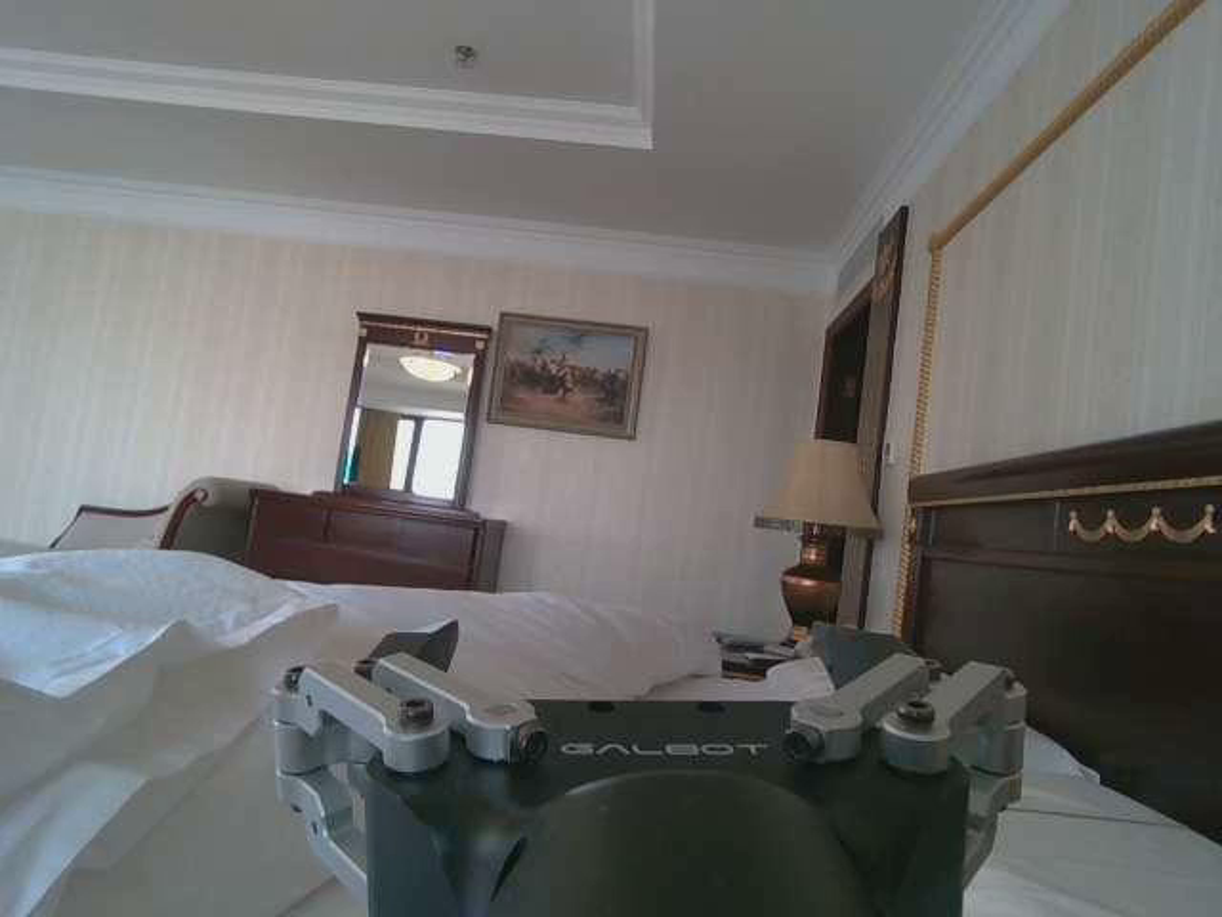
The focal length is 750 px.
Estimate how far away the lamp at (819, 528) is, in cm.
249.7
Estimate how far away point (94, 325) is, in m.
4.105
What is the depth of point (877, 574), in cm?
255.2
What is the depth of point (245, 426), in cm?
401.7
